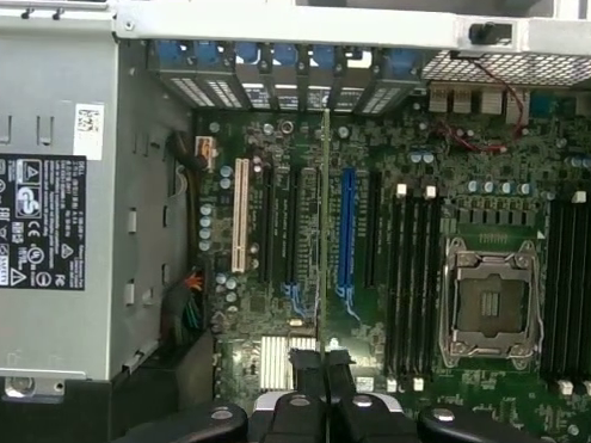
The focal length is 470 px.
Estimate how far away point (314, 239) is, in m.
0.368
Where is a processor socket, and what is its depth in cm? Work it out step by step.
Pixel: (488, 308)
Edge pixels: (489, 357), (491, 252)
Apparent size = √((491 - 489)² + (357 - 252)²) = 105 px
Physical size ≈ 8.2 cm
Distance from the camera = focal length · physical size / apparent size = 470 · 8.2 / 105 = 36.7 cm
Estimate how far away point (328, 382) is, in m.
0.126
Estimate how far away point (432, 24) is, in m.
0.214
